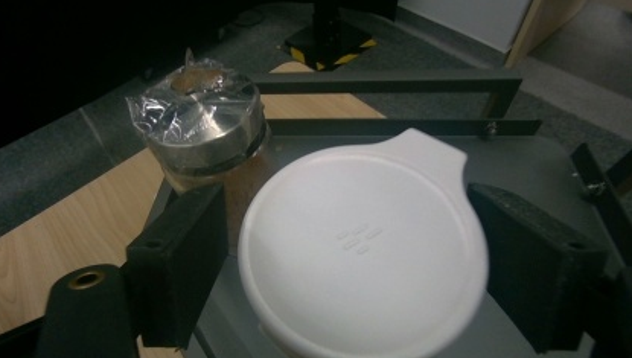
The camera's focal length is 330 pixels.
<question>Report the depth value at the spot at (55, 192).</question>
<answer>1258 millimeters or so.</answer>
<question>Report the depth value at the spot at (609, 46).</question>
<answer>1521 millimeters or so.</answer>
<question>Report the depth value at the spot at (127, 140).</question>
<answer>1389 millimeters or so.</answer>
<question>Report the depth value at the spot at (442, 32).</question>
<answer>1649 millimeters or so.</answer>
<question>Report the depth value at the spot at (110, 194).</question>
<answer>464 millimeters or so.</answer>
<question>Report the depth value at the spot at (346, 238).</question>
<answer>84 millimeters or so.</answer>
